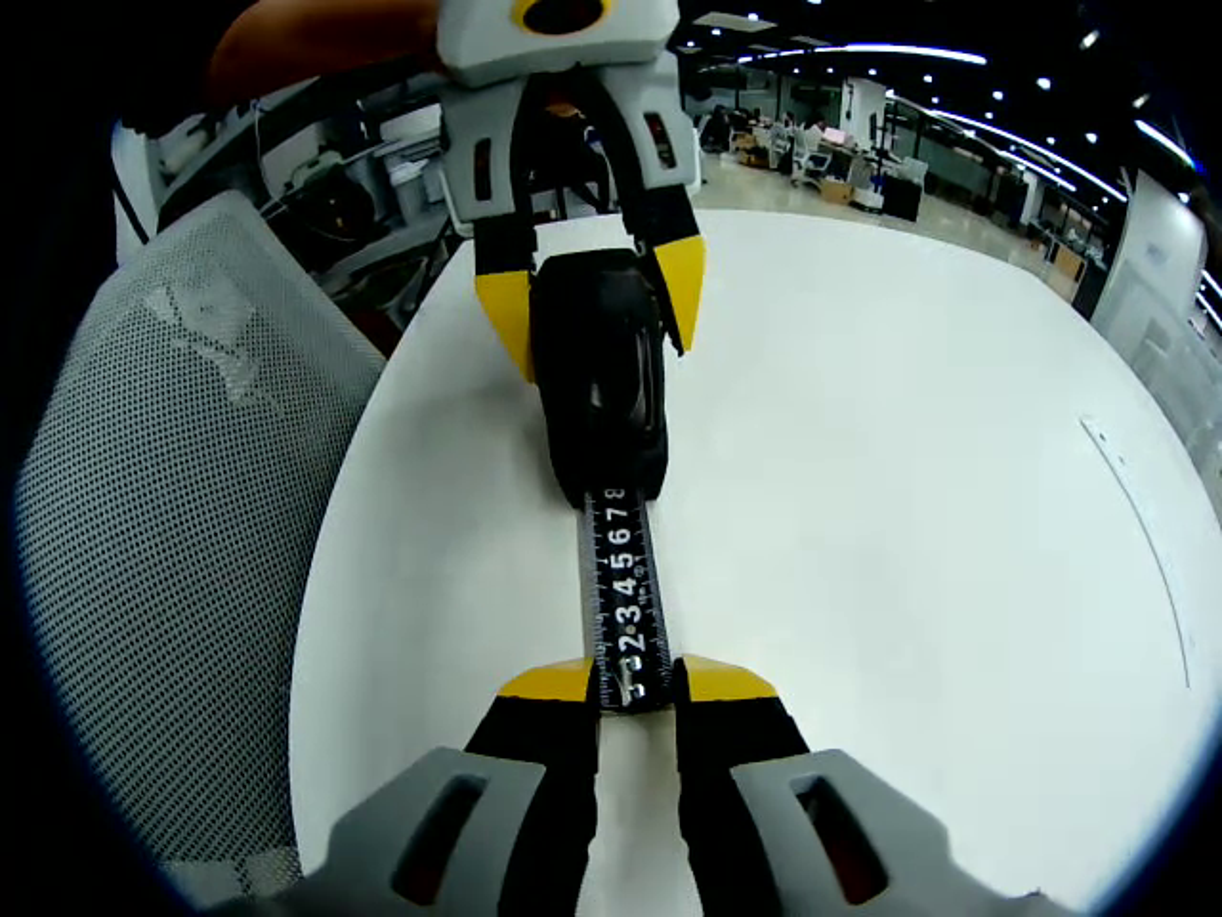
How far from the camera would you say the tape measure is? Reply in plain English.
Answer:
The range from the camera to the tape measure is 12.8 cm.
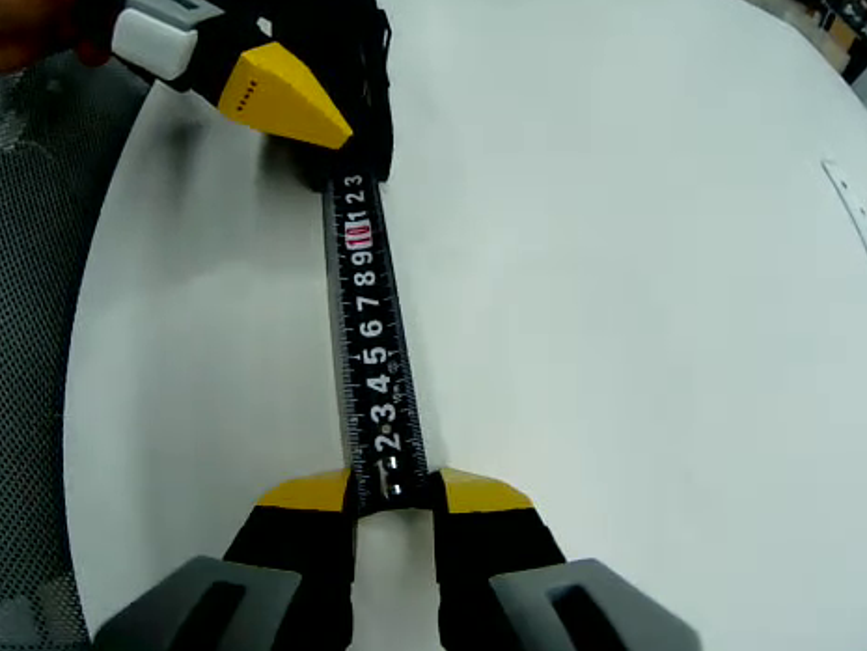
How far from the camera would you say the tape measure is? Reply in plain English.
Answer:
The range from the camera to the tape measure is 12.5 cm.
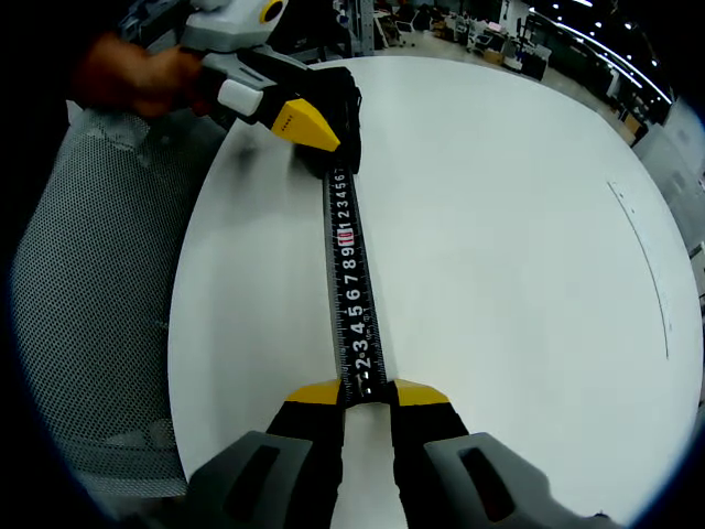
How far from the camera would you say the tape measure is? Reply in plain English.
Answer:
The range from the camera to the tape measure is 12.5 cm.
